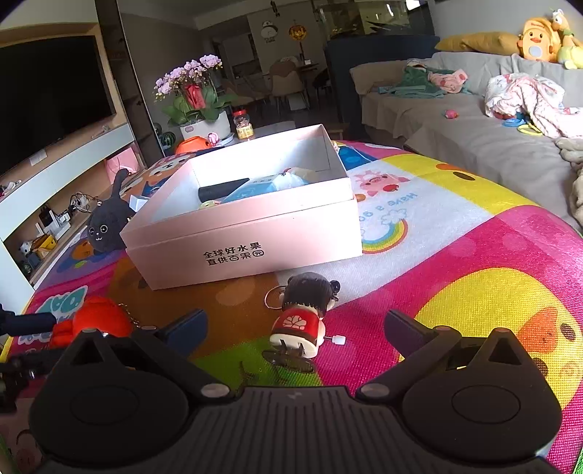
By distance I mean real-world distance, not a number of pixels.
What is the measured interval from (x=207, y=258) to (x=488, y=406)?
20.5cm

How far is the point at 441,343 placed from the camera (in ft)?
0.251

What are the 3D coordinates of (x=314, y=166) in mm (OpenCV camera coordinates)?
(26, -106, 348)

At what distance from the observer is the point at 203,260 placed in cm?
21.1

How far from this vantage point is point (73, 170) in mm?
1473

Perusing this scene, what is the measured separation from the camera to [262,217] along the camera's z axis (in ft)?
0.622

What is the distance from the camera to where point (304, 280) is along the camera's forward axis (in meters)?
0.167

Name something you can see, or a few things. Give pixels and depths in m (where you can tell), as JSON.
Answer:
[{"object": "pink-white box", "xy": [240, 233], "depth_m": 0.197}, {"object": "colourful play mat", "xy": [455, 255], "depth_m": 0.176}, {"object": "flower pot", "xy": [196, 106], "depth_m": 1.137}, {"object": "grey sofa", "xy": [473, 138], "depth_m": 0.604}, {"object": "small wind-up doll", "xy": [304, 313], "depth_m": 0.149}, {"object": "blue pack", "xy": [254, 186]}]

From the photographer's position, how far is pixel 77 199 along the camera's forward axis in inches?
66.75

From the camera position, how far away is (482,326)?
128 millimetres

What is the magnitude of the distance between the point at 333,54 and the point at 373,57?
0.312 metres

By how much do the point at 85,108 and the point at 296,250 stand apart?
2528 millimetres

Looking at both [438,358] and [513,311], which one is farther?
[513,311]

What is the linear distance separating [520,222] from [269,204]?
0.701 feet

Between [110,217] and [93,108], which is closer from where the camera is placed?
[110,217]

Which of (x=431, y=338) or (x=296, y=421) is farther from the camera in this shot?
(x=431, y=338)

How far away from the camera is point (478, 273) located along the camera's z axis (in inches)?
6.13

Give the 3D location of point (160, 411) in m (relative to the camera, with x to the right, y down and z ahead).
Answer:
(-0.029, 0.036, 0.046)
